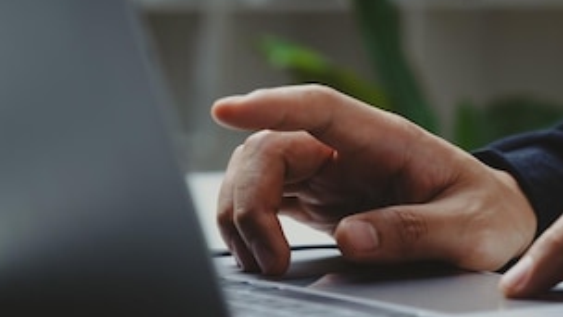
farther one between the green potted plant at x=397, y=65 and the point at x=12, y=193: The green potted plant at x=397, y=65.
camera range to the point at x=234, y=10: 4.08 meters.
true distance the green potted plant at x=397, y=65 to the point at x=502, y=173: 1.95 meters.
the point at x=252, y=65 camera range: 4.14 meters.
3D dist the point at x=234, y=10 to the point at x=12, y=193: 3.26 meters.
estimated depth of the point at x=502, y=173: 1.22 meters.
